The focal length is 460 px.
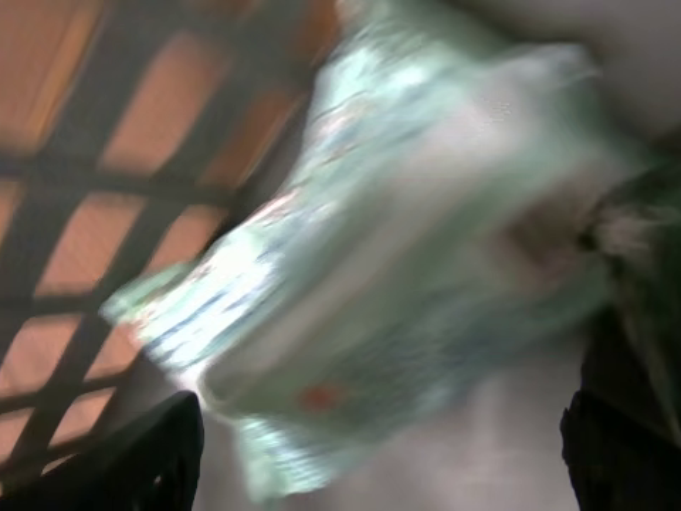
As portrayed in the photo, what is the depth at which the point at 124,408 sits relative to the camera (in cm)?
16.1

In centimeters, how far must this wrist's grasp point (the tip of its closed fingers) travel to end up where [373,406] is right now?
0.3

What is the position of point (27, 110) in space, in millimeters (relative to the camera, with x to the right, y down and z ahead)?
(-49, -23, 76)

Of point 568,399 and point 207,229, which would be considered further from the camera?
point 207,229

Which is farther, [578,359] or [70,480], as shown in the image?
[578,359]

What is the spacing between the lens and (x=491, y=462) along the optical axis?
10.7 cm

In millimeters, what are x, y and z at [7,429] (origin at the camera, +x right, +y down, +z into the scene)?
(-89, 47, 131)

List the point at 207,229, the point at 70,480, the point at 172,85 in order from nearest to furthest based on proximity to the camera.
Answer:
the point at 70,480, the point at 172,85, the point at 207,229

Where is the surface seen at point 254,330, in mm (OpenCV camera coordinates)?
(-17, 15, 95)

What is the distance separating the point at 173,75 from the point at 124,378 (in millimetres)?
103

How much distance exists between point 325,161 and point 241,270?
0.03 m

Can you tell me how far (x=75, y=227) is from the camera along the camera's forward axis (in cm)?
9.7

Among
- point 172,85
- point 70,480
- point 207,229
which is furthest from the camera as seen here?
point 207,229

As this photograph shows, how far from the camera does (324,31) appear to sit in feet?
0.32

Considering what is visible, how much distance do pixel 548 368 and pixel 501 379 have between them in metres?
0.01

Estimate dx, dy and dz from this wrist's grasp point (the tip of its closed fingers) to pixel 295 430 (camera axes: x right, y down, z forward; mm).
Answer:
(-17, 4, 4)

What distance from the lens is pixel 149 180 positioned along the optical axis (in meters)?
0.10

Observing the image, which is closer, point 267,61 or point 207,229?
point 267,61

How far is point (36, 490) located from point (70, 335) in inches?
2.48

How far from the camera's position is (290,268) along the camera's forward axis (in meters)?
0.09

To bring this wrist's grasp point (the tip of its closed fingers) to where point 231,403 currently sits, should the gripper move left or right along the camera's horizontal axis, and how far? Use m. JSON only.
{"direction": "left", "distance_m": 0.030}

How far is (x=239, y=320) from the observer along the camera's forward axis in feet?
0.31

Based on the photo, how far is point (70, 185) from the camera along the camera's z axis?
0.09 metres

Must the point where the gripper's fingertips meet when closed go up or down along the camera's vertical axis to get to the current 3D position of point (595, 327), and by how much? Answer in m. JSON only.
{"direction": "up", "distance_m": 0.019}

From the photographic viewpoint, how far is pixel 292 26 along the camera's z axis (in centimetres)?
9.2

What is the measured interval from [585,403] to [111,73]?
0.343 ft
